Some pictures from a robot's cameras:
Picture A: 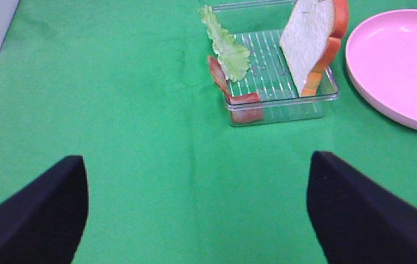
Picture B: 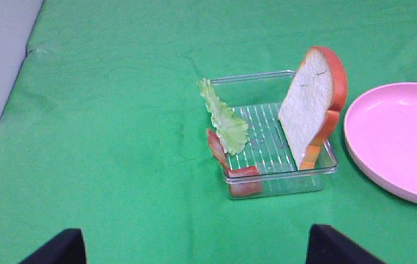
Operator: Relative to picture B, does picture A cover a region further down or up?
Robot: down
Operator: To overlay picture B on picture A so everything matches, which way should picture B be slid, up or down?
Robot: up
